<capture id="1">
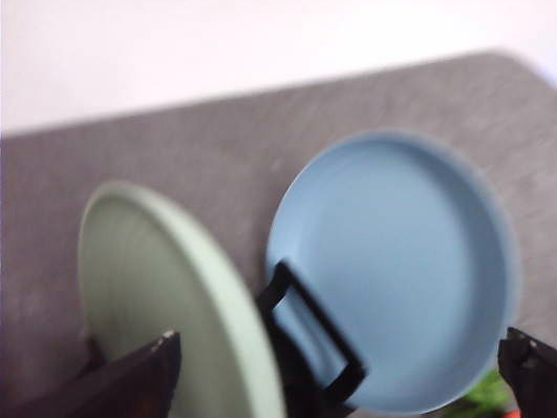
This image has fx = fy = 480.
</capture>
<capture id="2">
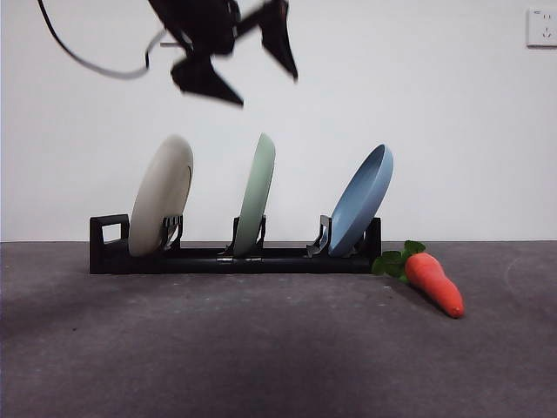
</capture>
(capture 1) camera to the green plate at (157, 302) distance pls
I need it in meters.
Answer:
0.248
